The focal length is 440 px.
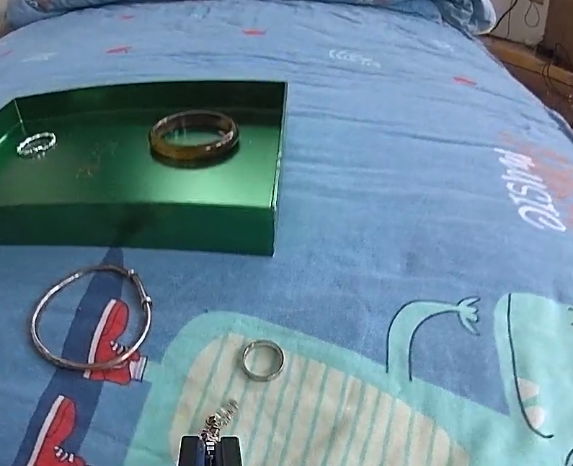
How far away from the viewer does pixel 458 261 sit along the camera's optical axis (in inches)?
10.82

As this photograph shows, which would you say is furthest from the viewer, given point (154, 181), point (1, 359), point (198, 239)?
point (154, 181)

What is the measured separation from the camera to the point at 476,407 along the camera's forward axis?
19.3cm

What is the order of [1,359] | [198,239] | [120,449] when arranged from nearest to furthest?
[120,449] → [1,359] → [198,239]

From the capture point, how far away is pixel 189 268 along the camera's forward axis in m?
0.25

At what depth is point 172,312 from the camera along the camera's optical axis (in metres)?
0.23

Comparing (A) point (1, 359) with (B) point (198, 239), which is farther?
(B) point (198, 239)

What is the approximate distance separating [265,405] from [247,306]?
5.8 cm

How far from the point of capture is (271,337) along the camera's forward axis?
21.9 centimetres

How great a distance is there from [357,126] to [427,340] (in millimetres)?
266

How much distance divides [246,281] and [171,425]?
0.09 m

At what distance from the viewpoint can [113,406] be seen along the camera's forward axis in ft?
0.60

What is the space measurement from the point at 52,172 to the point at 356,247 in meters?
0.26

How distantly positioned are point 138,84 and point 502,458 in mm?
433

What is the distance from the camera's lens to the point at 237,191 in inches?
12.48

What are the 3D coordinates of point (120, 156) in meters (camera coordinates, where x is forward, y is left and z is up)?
(0.357, 0.138, 0.070)

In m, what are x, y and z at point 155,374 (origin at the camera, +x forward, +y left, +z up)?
(0.200, 0.063, -0.067)

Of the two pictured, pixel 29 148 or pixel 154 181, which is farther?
pixel 29 148

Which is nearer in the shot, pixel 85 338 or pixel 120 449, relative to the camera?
pixel 120 449

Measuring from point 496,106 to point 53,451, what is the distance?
0.65 meters

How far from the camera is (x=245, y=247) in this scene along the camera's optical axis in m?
0.26

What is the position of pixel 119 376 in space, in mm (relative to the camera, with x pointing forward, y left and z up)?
(197, 81, -68)

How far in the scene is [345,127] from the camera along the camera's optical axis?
16.88 inches
